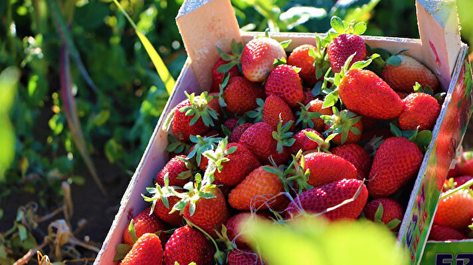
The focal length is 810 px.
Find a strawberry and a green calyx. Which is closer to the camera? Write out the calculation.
Strawberry: pixel (331, 200), depth ≈ 46.6 cm
Green calyx: pixel (339, 78), depth ≈ 52.1 cm
Depths: 46.6 < 52.1
Closer to the camera: strawberry
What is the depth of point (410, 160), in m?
0.494
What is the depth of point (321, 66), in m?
0.564
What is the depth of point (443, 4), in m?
0.533
